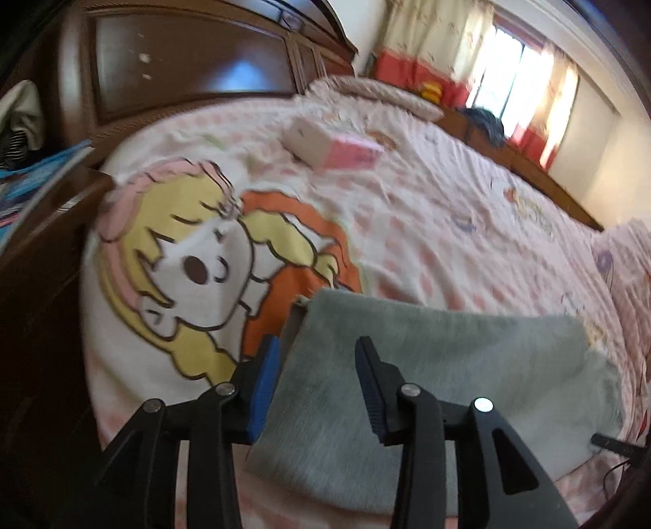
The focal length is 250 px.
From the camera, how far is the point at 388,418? 2.6 in
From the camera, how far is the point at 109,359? 5.0 in
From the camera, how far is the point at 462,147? 31.3 in
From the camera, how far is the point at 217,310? 7.1 in
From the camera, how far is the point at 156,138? 7.2 in
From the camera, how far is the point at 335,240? 8.4 in
